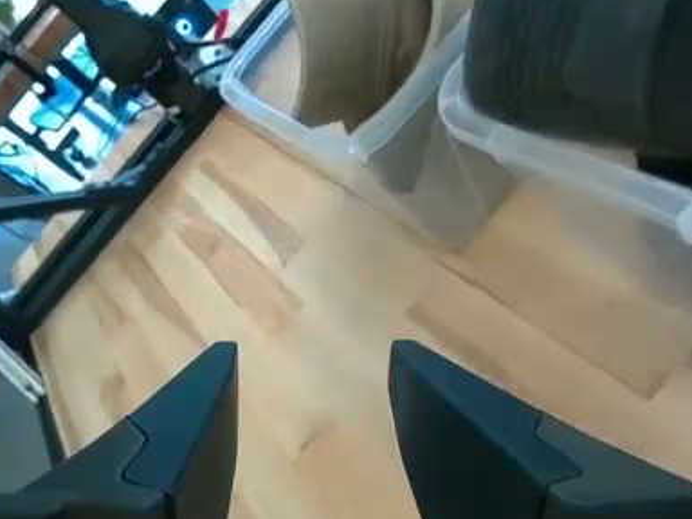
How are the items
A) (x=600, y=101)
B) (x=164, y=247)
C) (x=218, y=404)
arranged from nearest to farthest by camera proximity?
(x=218, y=404)
(x=600, y=101)
(x=164, y=247)

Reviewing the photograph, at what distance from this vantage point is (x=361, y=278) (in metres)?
0.46

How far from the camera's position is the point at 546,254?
396 mm

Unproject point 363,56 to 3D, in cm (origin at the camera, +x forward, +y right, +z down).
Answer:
(37.8, 1.0, -12.8)

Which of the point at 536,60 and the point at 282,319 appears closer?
the point at 536,60

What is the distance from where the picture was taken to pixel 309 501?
39.0 cm

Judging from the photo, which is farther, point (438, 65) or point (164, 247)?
point (164, 247)

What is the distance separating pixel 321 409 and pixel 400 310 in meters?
0.09

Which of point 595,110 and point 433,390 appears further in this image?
point 595,110

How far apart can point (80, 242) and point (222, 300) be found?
291 mm

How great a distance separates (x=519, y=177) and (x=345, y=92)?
143 mm

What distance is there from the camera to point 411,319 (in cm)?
42.3

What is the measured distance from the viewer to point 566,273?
0.38 m

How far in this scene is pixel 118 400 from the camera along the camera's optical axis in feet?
1.79

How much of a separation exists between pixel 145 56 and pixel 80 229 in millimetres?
240

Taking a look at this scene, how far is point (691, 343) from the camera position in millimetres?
328

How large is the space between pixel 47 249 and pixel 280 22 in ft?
1.67

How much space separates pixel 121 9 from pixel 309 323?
405 mm

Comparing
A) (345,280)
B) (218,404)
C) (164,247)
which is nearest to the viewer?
(218,404)

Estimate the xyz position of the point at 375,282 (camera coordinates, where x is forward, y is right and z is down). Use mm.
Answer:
(457, 21, 18)

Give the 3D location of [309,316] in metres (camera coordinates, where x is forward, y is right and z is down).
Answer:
(0.473, -0.031, 0.046)

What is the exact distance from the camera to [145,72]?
648 millimetres

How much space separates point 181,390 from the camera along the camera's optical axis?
8.1 cm
